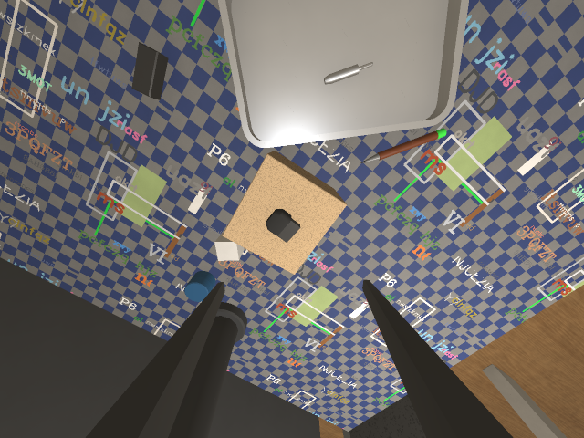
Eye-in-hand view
Q: Check whether the plug seen at 282,224 lies right of the TCP.
A) No
B) Yes
A: A
Q: Check whether the plug seen at 345,73 lies right of the TCP.
A) No
B) Yes
A: B
Q: Check whether the point at 244,223 lies right of the TCP.
A) Yes
B) No
A: B
Q: Check whether the cylinder lies right of the TCP.
A) No
B) Yes
A: A
Q: Check whether the tray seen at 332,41 lies right of the TCP.
A) No
B) Yes
A: B
